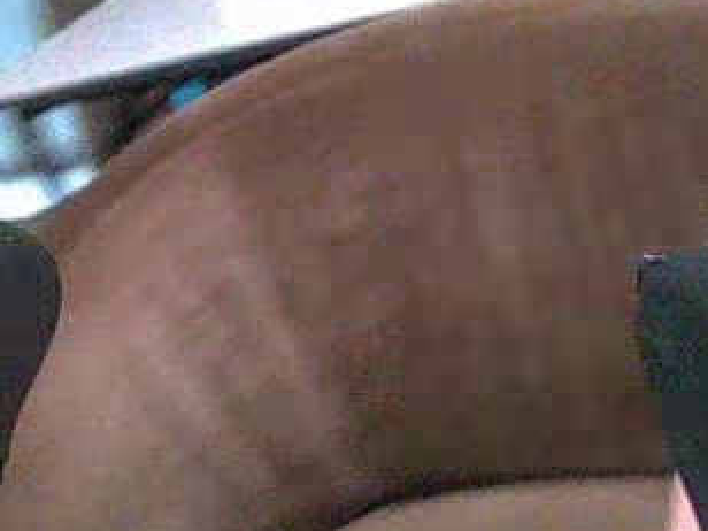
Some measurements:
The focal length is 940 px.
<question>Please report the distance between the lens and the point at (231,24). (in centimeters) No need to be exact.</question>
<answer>Approximately 100 cm</answer>
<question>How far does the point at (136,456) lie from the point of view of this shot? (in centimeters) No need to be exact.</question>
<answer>Approximately 69 cm</answer>
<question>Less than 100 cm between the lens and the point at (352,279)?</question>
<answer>Yes</answer>
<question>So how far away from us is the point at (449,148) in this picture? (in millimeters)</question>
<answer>Approximately 740 mm</answer>
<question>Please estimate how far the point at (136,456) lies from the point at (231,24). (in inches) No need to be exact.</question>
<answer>Approximately 20 in</answer>
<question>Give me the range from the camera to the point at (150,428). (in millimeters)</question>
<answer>Approximately 696 mm</answer>
